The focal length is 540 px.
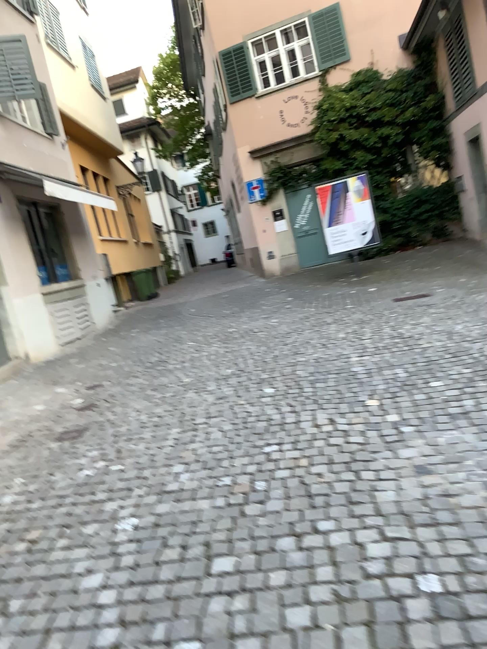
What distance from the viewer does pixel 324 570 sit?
6.89ft

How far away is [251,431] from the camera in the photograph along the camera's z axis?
12.1ft

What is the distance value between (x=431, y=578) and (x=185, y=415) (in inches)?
102

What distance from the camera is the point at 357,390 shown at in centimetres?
412

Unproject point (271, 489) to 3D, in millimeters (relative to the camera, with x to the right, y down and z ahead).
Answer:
(153, 902, 2826)

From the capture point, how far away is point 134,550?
2500mm

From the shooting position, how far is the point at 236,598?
204 centimetres

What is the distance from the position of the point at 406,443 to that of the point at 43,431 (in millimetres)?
2913

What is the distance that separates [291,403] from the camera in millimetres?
4113

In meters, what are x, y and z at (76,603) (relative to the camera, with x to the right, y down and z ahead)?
(-0.68, 1.16, 2.19)

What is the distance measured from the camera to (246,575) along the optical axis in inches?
85.2

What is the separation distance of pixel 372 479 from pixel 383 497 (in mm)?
182

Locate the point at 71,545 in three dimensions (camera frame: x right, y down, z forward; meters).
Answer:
(-0.85, 1.13, 2.66)

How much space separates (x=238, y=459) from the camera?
3.28 metres

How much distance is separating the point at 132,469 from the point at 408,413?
1.82 meters

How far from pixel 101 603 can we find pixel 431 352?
3.46 m

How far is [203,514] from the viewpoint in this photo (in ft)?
8.85
